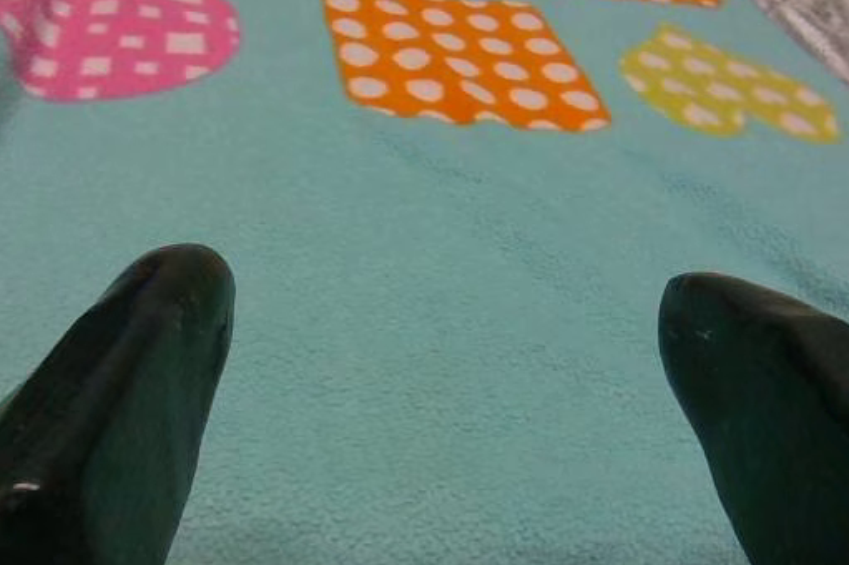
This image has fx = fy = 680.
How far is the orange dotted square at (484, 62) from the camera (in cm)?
36.8
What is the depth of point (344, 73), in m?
0.326
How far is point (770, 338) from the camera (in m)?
0.075
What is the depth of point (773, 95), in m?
0.400
